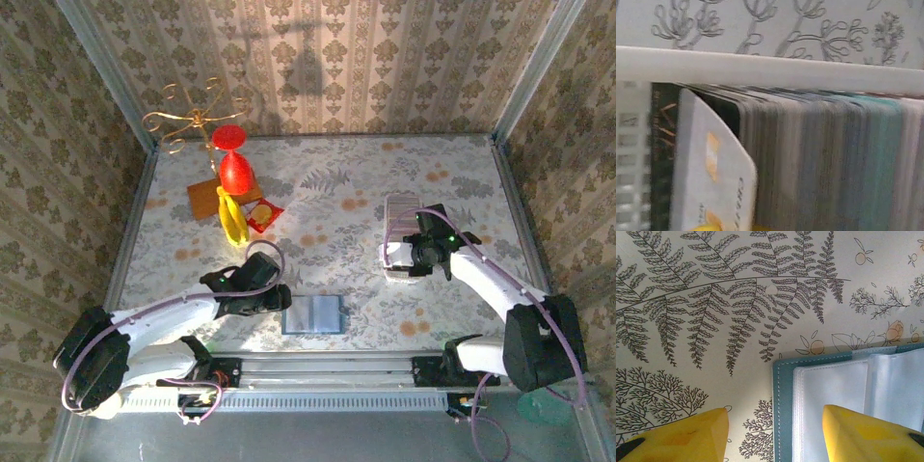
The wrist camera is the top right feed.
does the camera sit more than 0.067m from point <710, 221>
Yes
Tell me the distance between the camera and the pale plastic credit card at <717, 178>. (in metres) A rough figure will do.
~0.09m
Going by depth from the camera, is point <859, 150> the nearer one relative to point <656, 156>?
Yes
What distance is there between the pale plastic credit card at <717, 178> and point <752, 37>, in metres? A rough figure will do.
~0.08m
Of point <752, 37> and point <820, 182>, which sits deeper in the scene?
Point <752, 37>
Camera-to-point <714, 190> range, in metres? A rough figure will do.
~0.09m
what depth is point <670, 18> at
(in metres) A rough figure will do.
~0.13m
